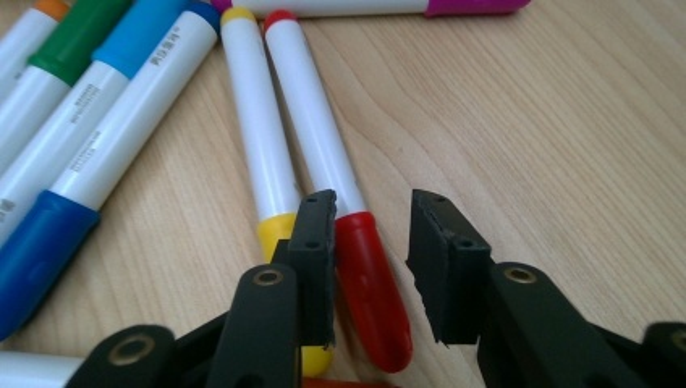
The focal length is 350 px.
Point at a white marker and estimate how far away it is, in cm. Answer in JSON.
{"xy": [120, 57], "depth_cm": 12.6}
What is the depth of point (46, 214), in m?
0.108
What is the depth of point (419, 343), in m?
0.115
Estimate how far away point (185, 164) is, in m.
0.131
